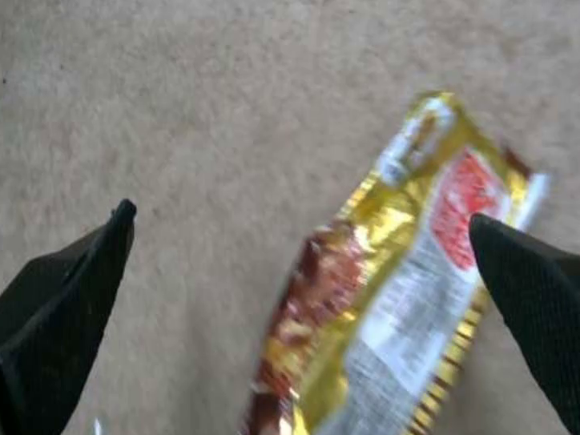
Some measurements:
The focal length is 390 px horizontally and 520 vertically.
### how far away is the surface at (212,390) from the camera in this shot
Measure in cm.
14.6 cm

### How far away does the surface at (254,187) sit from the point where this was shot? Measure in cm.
16.9 cm

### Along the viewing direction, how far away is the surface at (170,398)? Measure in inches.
5.7 in

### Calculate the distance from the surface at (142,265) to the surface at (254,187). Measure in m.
0.053 m

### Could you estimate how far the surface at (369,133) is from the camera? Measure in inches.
7.2 in

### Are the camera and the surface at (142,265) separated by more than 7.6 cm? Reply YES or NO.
YES

